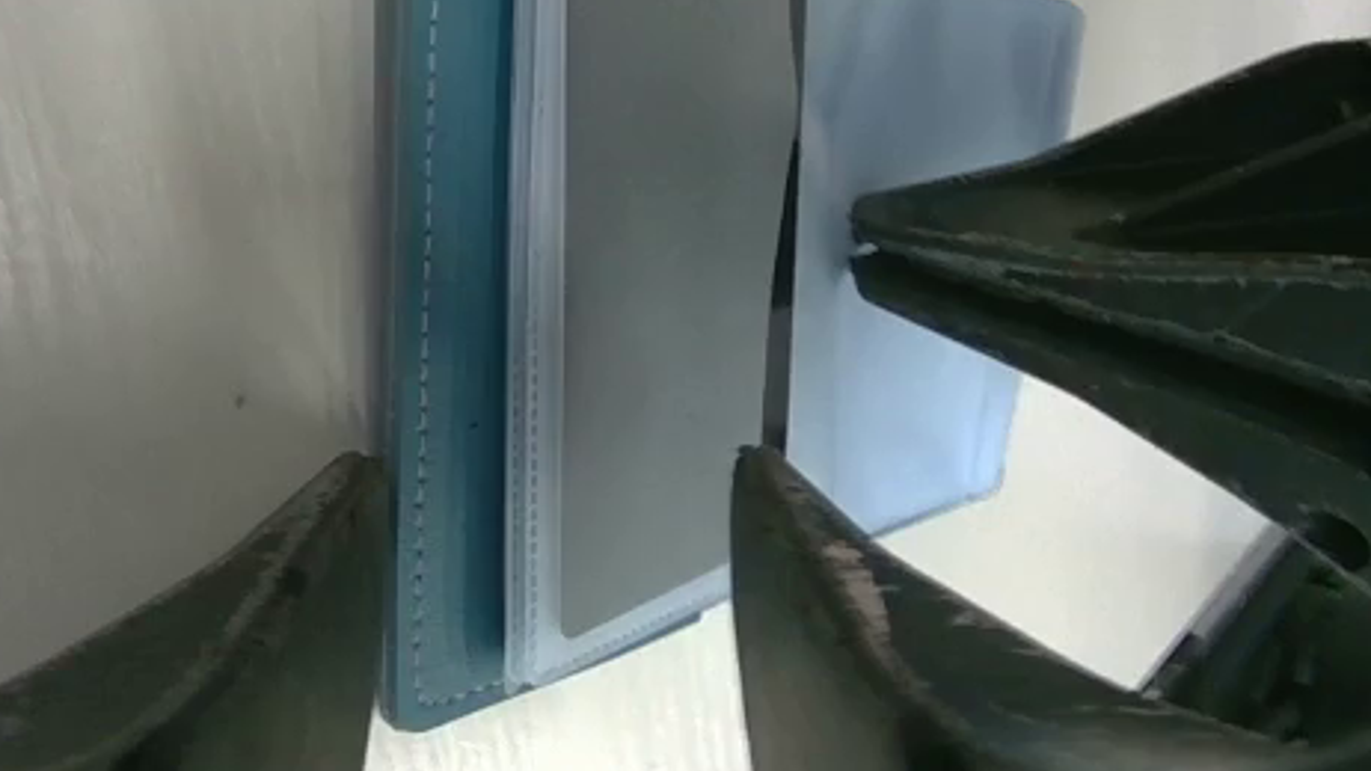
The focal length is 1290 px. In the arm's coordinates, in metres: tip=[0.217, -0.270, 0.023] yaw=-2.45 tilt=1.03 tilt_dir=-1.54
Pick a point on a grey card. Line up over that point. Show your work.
Grey card: pixel (684, 99)
Spot straight below the gripper: (476, 459)
Error right in the image ≈ 0.034 m
Error up in the image ≈ 0.044 m
Image right, in the arm's axes = (cos(yaw), sin(yaw)) = (cos(-2.45), sin(-2.45)) = (-0.770, -0.638)
Image up, in the arm's axes = (-sin(yaw), cos(yaw)) = (0.638, -0.770)
Move = error right · image right + error up · image up = 0.034 · (-0.770, -0.638) + 0.044 · (0.638, -0.770) = (0.002, -0.056) m
Goal = tip + move = (0.217, -0.270) + (0.002, -0.056) = (0.219, -0.326) m
Distance to move = √(0.002² + (-0.056)²) = 0.056 m
Lined up before the move (within 0.02 m)? 0.056 ≥ 0.02, so no
